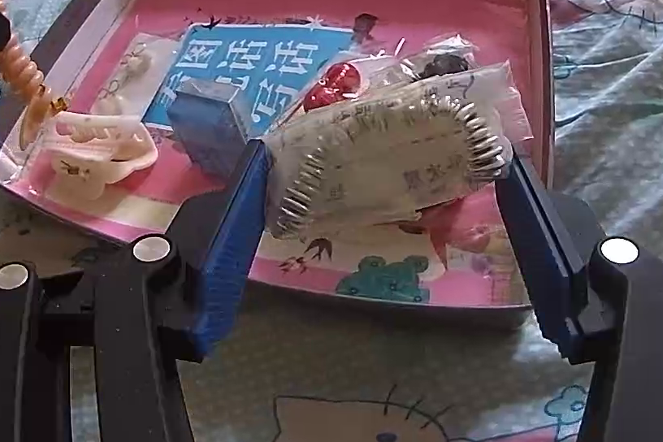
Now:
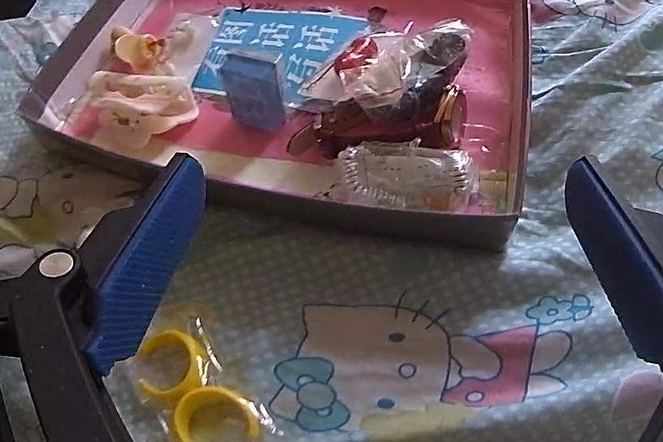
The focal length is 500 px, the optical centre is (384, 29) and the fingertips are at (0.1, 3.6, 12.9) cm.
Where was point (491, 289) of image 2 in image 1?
[503, 382]
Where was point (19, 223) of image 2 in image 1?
out of view
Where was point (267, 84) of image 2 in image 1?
[221, 128]
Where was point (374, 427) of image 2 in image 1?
out of view
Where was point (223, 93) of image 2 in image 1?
[177, 136]
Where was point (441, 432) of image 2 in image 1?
out of view
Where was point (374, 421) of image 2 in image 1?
out of view
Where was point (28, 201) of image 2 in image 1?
out of view
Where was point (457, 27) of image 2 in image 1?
[456, 44]
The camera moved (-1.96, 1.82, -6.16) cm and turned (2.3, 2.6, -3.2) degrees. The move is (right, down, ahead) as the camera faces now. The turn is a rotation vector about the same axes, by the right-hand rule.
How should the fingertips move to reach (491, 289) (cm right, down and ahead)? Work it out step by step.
Same point in image 1: (503, 382)
Lens distortion: too large to triangulate
Depth by eye ≈ 20.6 cm
Right of the camera ≈ 4.9 cm
Down from the camera ≈ 12.1 cm
Offset = (right, down, depth) - fingertips = (4.9, 12.1, 20.6) - (0.1, 3.6, 12.9) = (4.8, 8.5, 7.7) cm
Would the fingertips close on that exact spot? no
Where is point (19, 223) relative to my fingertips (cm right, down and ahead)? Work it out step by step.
Same point in image 1: out of view, so can't triangulate
Depth by eye ≈ 23.0 cm
Right of the camera ≈ -22.6 cm
Down from the camera ≈ 12.0 cm
Offset = (right, down, depth) - fingertips = (-22.6, 12.0, 23.0) - (0.1, 3.6, 12.9) = (-22.7, 8.4, 10.1) cm
Would the fingertips close on that exact spot? no
